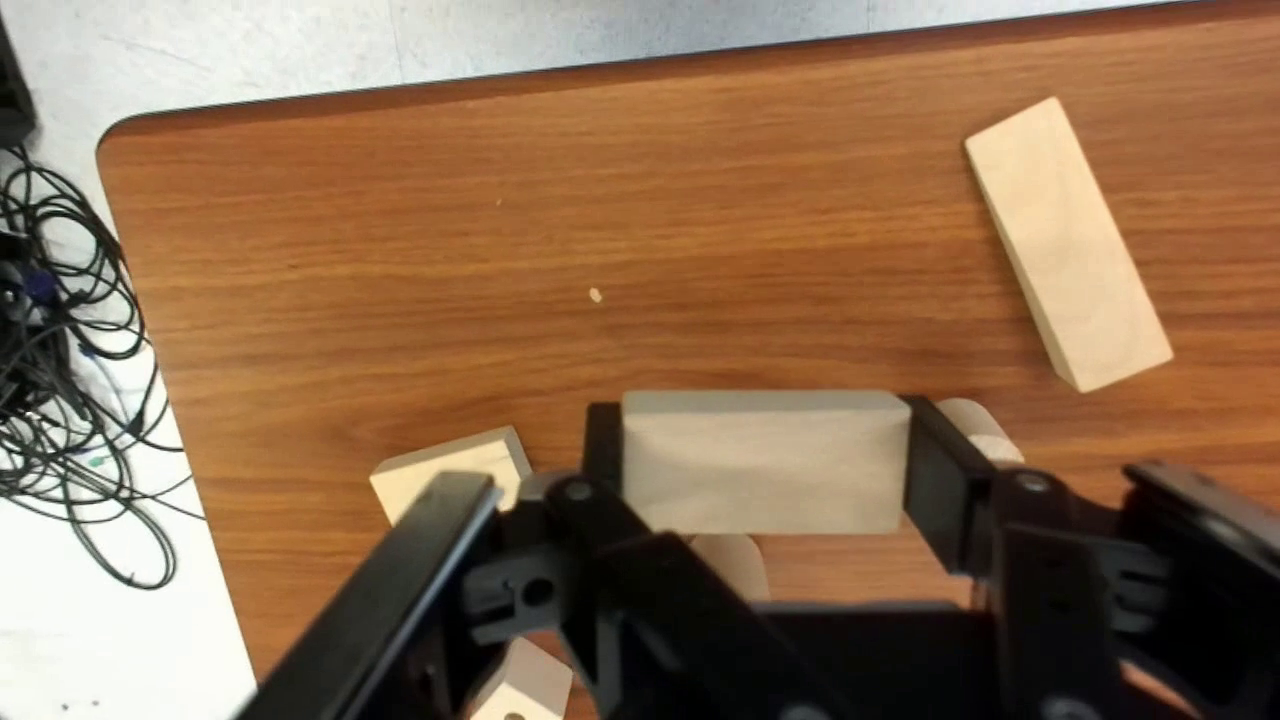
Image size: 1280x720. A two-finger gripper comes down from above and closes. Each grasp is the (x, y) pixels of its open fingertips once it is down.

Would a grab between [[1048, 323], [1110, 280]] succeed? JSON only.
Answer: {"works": false, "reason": "too_narrow"}

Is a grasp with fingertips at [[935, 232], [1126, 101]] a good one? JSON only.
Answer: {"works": true}

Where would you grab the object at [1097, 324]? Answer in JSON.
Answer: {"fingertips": [[977, 280], [1140, 208]]}

